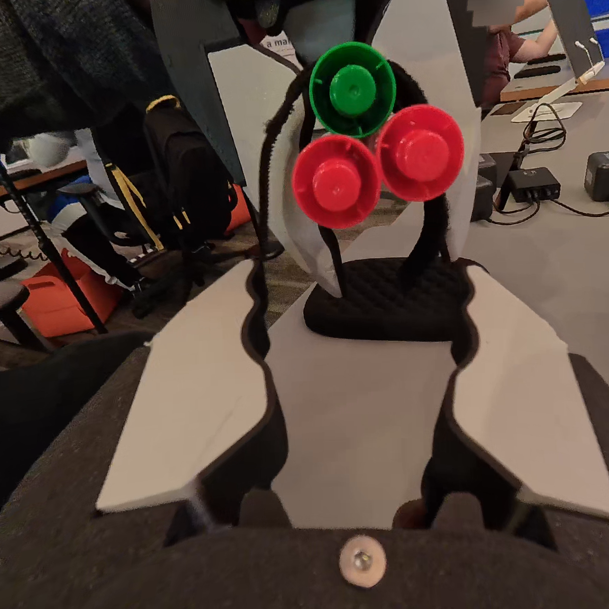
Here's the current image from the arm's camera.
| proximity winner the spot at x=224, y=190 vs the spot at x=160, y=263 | the spot at x=224, y=190 |
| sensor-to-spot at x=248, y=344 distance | 0.09 metres |
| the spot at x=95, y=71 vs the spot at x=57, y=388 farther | the spot at x=57, y=388 |
